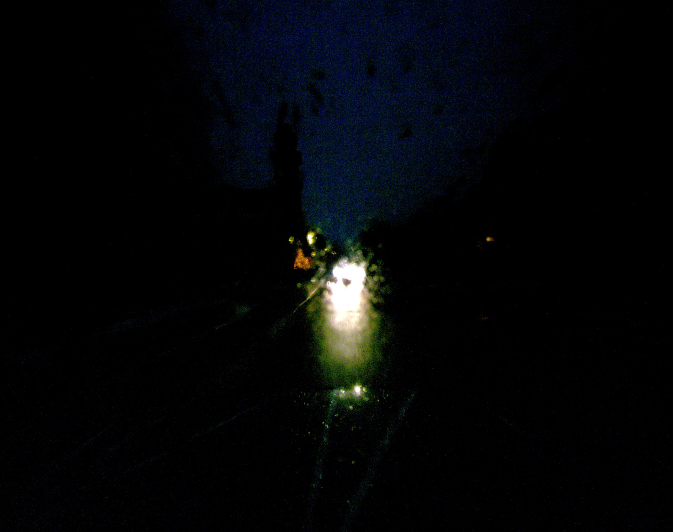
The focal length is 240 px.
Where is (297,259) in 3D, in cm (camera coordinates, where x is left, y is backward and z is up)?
(643, -3755, 152)

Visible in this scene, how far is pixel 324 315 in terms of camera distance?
26.6 feet

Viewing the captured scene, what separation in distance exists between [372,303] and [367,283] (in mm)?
10067

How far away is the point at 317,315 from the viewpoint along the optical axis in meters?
8.00

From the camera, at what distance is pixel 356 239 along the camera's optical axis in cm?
6667

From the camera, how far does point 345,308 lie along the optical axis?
29.9ft

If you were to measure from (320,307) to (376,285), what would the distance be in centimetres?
887

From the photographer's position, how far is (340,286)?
58.9 ft

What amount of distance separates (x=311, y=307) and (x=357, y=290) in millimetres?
6050

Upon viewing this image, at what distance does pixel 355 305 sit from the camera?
31.8 ft

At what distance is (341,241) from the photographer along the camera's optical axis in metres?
34.6

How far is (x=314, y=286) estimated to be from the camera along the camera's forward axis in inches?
683

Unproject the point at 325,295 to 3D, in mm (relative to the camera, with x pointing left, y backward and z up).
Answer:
(676, -13076, -1498)

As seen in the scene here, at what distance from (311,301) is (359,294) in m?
3.46

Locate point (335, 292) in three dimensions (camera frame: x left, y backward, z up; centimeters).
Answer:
(14, -1459, -146)

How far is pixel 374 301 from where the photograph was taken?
427 inches
